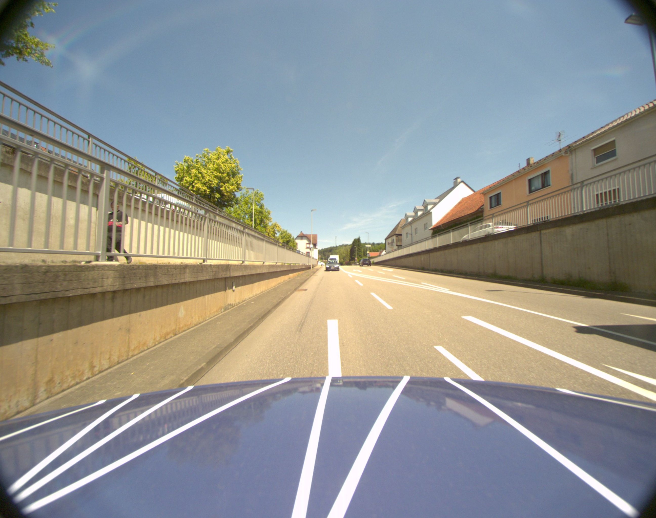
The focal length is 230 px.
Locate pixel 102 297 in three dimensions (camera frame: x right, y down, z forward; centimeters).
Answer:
(-276, 44, 280)

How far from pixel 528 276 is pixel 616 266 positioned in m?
3.56

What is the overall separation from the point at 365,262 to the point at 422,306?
33.5 metres

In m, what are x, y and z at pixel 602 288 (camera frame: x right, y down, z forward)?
(9.72, 0.95, 8.20)

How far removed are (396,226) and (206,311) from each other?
2288 inches

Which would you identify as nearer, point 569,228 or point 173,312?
point 173,312

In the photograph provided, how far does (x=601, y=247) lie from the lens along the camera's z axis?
27.2ft

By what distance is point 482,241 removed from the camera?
14710 mm

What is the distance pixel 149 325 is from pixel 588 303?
11.7m

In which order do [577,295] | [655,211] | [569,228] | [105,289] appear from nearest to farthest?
[105,289] → [655,211] → [577,295] → [569,228]

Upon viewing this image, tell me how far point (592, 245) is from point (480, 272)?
6.52 metres

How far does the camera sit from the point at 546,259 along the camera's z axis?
10.4 m

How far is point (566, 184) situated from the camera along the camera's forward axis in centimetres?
1659

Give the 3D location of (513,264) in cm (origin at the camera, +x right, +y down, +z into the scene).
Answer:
(985, 15, 1232)

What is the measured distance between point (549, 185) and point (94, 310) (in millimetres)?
26454

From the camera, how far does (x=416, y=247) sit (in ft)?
87.3

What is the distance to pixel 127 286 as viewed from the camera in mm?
3125

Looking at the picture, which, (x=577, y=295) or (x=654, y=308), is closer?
(x=654, y=308)

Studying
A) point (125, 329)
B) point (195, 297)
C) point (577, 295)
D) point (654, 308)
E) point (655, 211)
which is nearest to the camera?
point (125, 329)

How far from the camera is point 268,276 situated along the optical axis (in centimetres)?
1052

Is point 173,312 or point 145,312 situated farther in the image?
point 173,312

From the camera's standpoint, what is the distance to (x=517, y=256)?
39.4ft

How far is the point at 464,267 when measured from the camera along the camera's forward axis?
1687cm
